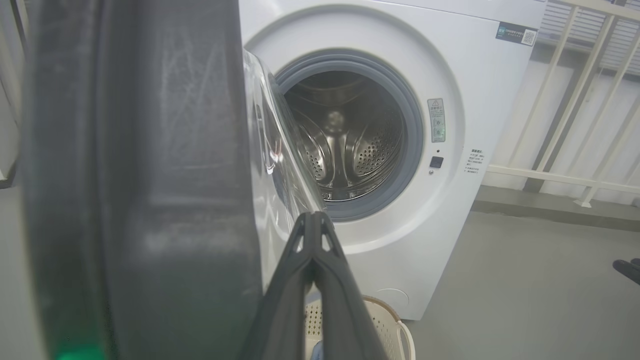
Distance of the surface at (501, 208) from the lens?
133.2 centimetres
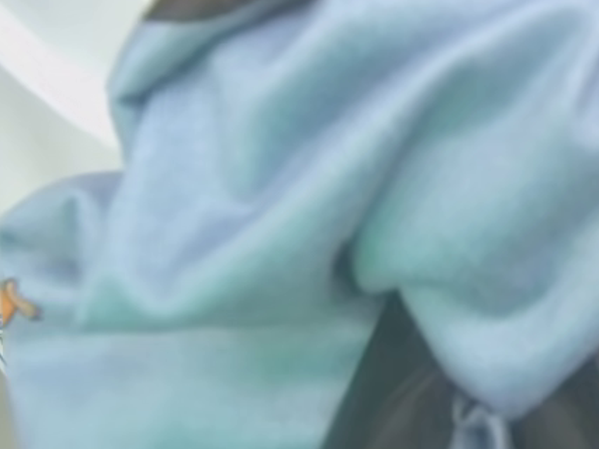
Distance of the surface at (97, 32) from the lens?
36.3 centimetres
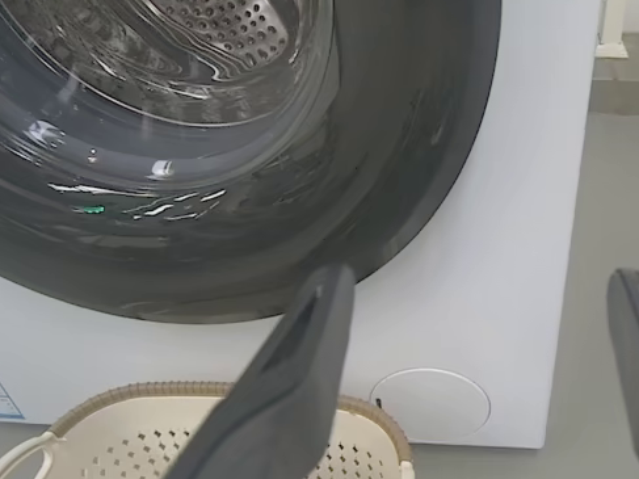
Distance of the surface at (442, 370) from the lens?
54.2 centimetres
